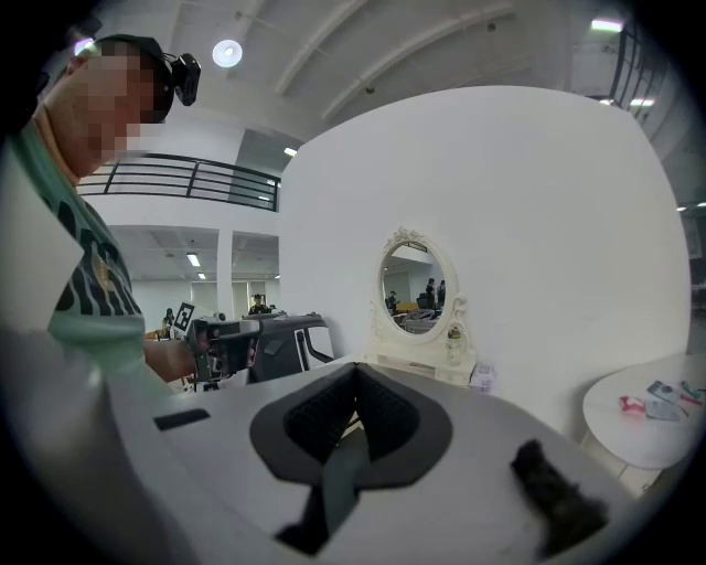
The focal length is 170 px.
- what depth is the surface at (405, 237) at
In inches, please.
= 38.0
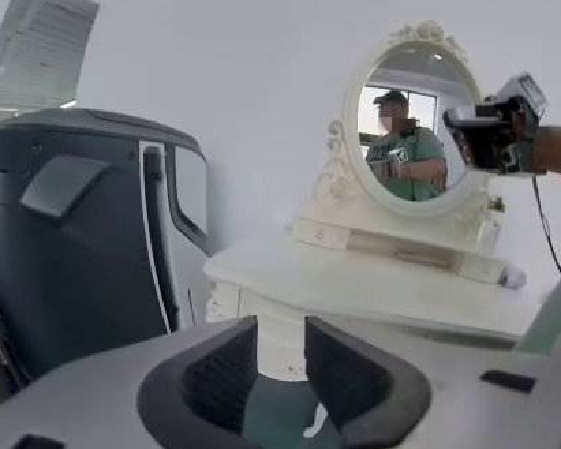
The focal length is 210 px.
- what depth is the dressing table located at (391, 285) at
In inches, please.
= 17.7
